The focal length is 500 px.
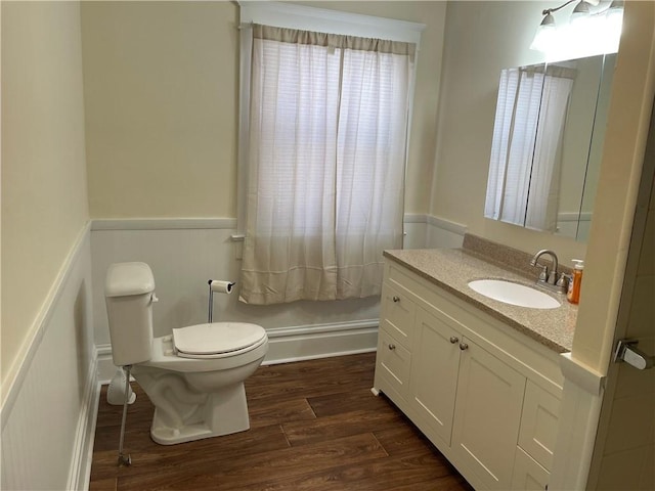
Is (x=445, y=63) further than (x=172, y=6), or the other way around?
(x=445, y=63)

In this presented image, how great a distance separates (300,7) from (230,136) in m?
0.78

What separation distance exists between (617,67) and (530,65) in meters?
1.44

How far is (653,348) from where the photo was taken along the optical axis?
1111 millimetres

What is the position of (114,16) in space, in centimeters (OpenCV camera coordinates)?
(-103, -110, 239)

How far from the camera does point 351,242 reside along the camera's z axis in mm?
3008

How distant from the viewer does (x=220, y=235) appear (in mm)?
2814

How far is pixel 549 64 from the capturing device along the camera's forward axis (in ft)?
7.38

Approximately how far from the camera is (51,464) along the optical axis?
1.36 m

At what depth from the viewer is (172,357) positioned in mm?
2170

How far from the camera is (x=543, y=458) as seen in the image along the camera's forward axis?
1.61m

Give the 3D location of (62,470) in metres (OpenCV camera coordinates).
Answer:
(-0.83, 0.70, 1.55)

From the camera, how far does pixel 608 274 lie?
106 cm

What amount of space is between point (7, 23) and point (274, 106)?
1731 millimetres

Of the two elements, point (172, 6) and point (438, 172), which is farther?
point (438, 172)

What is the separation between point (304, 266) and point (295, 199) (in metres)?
0.41

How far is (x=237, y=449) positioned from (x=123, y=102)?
1.76m

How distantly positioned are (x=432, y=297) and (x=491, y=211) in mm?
700

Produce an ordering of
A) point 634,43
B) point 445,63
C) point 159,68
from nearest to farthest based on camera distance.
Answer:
point 634,43 < point 159,68 < point 445,63

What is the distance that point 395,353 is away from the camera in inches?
101

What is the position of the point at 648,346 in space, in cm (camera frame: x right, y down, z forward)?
(71, 22, 110)

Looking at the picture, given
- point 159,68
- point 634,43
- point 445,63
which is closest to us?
point 634,43
